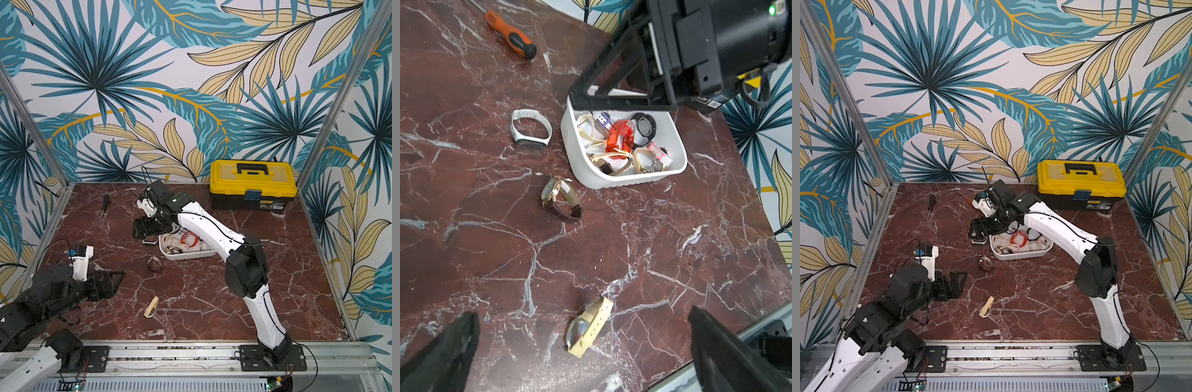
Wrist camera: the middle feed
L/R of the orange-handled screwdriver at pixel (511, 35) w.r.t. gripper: Left
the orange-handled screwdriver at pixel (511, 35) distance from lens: 38.2 cm
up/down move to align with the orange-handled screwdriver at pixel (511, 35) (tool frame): 14.8 cm up
